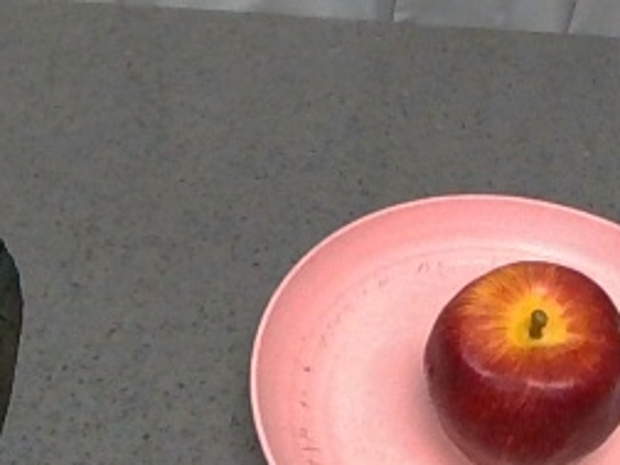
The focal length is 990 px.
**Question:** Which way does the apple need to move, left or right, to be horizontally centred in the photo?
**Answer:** left

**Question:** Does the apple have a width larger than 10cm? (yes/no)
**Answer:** no

